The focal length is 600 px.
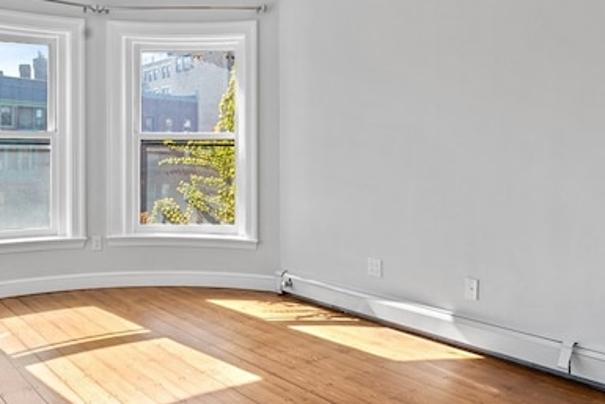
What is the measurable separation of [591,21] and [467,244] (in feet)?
4.37

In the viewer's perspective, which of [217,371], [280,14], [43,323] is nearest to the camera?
[217,371]

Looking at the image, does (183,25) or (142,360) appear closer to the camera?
(142,360)

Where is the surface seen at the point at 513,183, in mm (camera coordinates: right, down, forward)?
(1121, -107, 3298)

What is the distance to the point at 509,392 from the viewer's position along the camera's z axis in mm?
2943

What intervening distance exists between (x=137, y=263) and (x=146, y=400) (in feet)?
7.60

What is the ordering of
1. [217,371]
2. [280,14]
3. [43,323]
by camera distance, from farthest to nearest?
1. [280,14]
2. [43,323]
3. [217,371]

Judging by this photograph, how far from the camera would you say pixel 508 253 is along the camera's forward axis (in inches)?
132

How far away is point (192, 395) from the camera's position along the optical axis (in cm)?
276

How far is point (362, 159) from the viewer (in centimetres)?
408

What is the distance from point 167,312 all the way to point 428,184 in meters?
1.96

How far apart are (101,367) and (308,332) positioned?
1.30m

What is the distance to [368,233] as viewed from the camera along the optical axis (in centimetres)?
408

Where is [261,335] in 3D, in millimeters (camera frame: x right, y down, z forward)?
(-256, 811, 3690)

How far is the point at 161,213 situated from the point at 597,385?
333 cm

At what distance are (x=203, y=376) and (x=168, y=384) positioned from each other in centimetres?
19

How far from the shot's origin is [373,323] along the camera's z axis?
4036 mm

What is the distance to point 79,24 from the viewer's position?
456 centimetres

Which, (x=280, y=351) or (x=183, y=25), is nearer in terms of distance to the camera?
(x=280, y=351)

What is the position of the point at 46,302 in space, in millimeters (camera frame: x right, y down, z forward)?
(-1889, 740, 4306)

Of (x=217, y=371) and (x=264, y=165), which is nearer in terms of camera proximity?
(x=217, y=371)

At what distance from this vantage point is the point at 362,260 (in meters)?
4.14

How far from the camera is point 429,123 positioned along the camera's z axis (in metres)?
3.67
